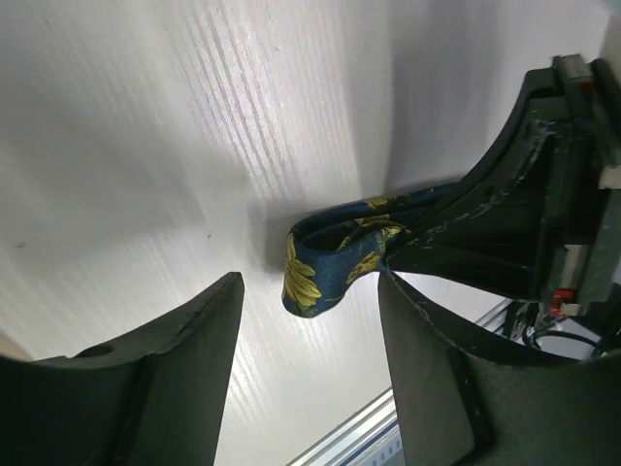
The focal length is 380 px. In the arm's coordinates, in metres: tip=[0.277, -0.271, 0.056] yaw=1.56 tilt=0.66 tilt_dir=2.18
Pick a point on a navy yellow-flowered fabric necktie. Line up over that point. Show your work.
Navy yellow-flowered fabric necktie: pixel (342, 243)
Where the gripper would land: (263, 230)
Gap right in the image: about 0.039 m
Gap up in the image: about -0.015 m
Image right, in the arm's axes = (cos(yaw), sin(yaw)) = (cos(1.56), sin(1.56)) = (0.011, 1.000)
Image up, in the arm's axes = (-sin(yaw), cos(yaw)) = (-1.000, 0.011)
Move = gap right * image right + gap up * image up = 0.039 * (0.011, 1.000) + (-0.015) * (-1.000, 0.011) = (0.015, 0.039) m
New position = tip + move = (0.277, -0.271) + (0.015, 0.039) = (0.292, -0.232) m
Length of the move = sqrt(0.015^2 + 0.039^2) = 0.042 m
Already lined up (within 0.02 m)? 0.042 >= 0.02, so no
